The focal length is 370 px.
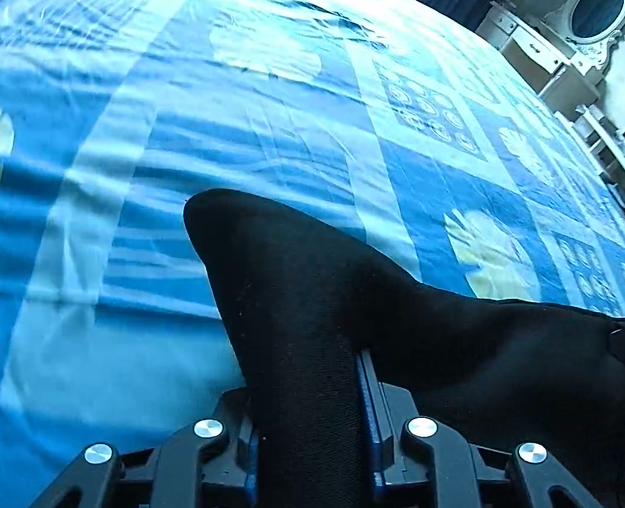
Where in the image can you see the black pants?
[435, 335]

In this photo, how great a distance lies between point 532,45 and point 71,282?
107.37 inches

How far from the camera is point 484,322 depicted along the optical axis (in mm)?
161

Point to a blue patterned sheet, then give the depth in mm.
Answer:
(80, 122), 192 mm

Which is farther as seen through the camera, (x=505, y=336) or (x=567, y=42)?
(x=567, y=42)

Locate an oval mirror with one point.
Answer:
(595, 15)

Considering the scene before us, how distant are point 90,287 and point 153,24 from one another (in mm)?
305

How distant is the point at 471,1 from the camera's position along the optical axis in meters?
2.234

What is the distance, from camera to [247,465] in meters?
0.069

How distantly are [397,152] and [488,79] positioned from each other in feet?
2.094

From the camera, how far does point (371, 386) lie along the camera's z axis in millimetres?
93

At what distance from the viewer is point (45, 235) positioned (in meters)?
0.145

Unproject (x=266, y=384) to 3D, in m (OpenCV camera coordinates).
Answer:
(-0.012, 0.033, 0.089)

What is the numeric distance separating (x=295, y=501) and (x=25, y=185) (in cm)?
20.1

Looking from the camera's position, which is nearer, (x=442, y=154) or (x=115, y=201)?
(x=115, y=201)

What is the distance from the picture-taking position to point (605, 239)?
505 mm

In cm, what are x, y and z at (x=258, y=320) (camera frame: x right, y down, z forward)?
(-1.5, 1.8, 9.7)

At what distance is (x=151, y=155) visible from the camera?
20.0 cm

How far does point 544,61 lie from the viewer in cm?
174.9

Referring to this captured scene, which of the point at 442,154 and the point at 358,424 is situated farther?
the point at 442,154
